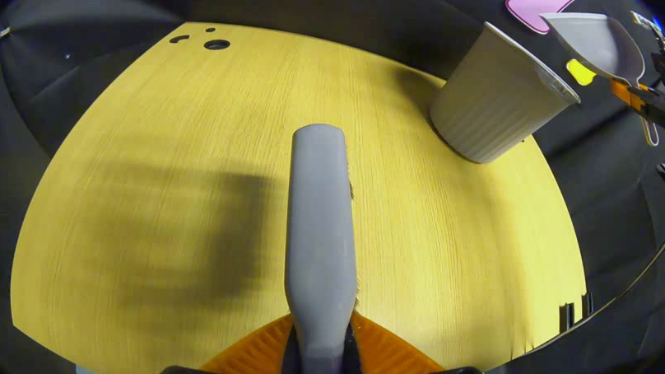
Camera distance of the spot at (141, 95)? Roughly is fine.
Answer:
It's about 31 centimetres away.
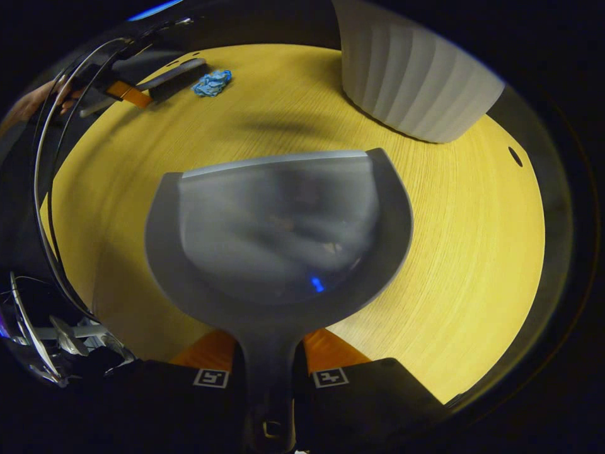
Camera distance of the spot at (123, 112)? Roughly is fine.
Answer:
It's about 24 centimetres away.
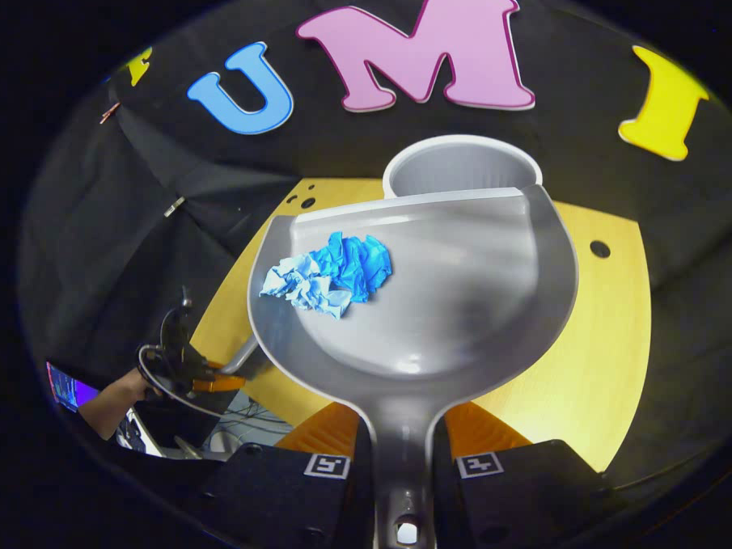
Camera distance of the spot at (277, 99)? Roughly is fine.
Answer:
It's about 42 centimetres away.
